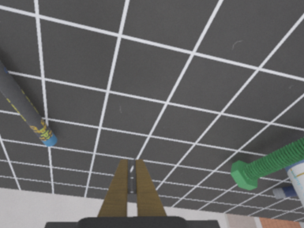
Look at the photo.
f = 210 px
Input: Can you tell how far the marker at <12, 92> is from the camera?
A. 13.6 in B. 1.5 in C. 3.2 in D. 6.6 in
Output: D
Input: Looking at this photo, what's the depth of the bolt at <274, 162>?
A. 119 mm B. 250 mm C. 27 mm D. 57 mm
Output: B
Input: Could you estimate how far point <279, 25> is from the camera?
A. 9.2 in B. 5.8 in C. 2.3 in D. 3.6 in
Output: B
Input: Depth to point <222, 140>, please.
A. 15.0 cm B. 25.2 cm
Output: B
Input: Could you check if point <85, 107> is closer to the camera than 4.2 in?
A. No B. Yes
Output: A
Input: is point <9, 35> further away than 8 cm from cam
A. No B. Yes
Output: B
